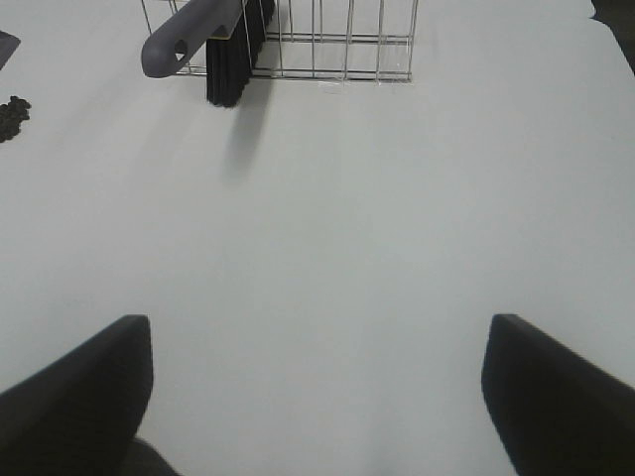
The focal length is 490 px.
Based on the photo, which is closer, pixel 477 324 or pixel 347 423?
pixel 347 423

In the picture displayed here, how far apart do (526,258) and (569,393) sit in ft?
1.15

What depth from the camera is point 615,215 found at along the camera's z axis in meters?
0.44

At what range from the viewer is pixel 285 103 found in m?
0.55

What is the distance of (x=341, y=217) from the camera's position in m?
0.44

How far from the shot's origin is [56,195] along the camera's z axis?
46.8 centimetres

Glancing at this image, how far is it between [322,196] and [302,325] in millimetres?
133

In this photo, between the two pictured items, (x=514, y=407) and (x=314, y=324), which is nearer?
(x=514, y=407)

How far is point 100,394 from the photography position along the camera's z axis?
9.3cm

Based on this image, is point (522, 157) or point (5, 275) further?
point (522, 157)

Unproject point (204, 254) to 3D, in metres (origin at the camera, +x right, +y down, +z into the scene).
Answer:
(-0.096, 0.029, 0.422)

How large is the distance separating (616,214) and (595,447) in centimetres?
42.5

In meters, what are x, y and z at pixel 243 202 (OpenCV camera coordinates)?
(-0.068, -0.016, 0.458)

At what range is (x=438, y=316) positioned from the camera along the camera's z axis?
0.38m

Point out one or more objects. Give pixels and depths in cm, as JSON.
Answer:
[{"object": "brush", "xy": [189, 36], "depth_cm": 40.0}]

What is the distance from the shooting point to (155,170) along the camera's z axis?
1.598 feet

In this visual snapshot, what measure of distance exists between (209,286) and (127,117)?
0.804ft

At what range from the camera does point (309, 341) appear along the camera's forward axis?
0.37m
